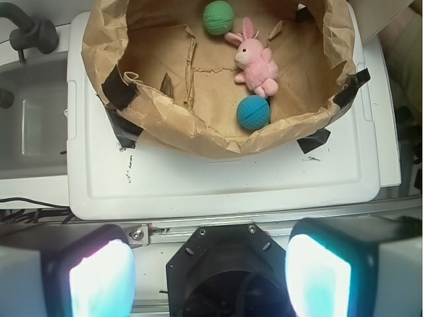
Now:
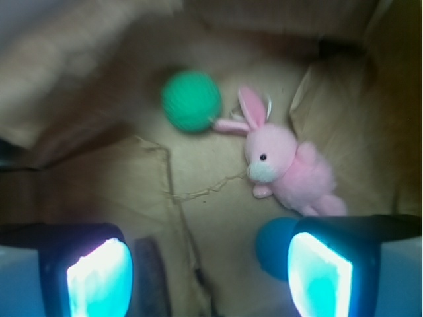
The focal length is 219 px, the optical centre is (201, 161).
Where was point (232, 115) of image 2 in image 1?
[237, 33]
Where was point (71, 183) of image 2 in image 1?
[139, 42]
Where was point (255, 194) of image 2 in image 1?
[235, 78]
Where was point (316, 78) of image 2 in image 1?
[289, 30]
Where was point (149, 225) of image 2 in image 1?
[173, 77]
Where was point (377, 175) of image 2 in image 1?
[309, 94]
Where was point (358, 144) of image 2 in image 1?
[302, 74]
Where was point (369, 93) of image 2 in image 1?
[315, 45]
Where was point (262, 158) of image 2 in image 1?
[243, 50]
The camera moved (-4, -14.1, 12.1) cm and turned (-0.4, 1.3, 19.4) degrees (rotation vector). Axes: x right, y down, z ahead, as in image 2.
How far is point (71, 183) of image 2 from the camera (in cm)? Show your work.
In image 1: (139, 42)
Lens distortion: small
Corrected for the turn = (139, 42) rotated by (0.4, -1.3, -19.4) degrees = (97, 68)
Shift in y = 68 − 183 = -115 px
Pixels from centre = 68 − 161 = -93 px
Depth = (focal length × move down − pixels from centre × move ahead) ÷ shift = (219 × (-14.1) − (-93) × 12.1) ÷ (-115) = (-3087.9 − (-1125.3)) ÷ (-115) = -1962.6 ÷ (-115) = 17.1 cm
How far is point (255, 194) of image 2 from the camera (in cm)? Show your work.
In image 1: (235, 78)
Lens distortion: small
Corrected for the turn = (235, 78) rotated by (0.4, -1.3, -19.4) degrees = (200, 71)
Shift in y = 71 − 194 = -123 px
Pixels from centre = 71 − 161 = -90 px
Depth = (focal length × move down − pixels from centre × move ahead) ÷ shift = (219 × (-14.1) − (-90) × 12.1) ÷ (-123) = (-3087.9 − (-1089)) ÷ (-123) = -1998.9 ÷ (-123) = 16.3 cm
